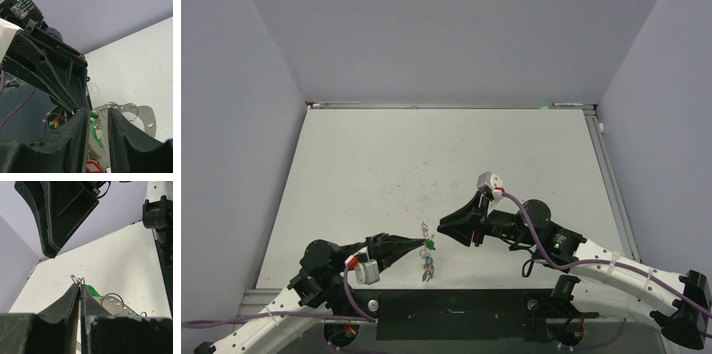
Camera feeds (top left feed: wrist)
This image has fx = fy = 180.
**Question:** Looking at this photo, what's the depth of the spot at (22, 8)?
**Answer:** 28.1 centimetres

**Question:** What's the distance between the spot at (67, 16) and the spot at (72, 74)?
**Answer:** 46.2 centimetres

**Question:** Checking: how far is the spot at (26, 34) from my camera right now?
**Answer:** 21.9 centimetres

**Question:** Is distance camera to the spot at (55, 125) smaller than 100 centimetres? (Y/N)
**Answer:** Y

